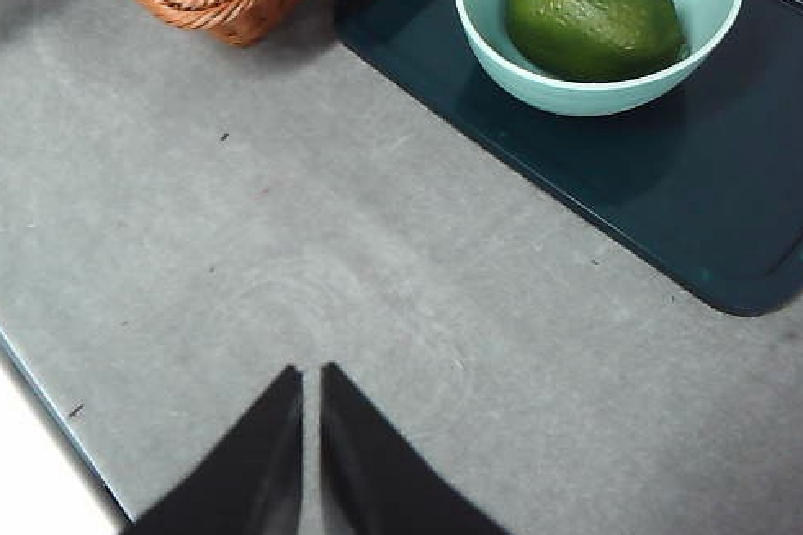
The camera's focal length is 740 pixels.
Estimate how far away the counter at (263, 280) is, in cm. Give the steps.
Actual span ≈ 23.9 cm
Edges: (110, 486), (404, 93)
Span in the image = √((404 - 110)² + (486 - 93)²) = 491 px
Distance = focal length × actual span / span in the image = 740 × 23.9 / 491 = 36.0 cm
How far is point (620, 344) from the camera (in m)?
0.313
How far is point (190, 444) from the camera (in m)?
0.332
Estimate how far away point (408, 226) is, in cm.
35.6
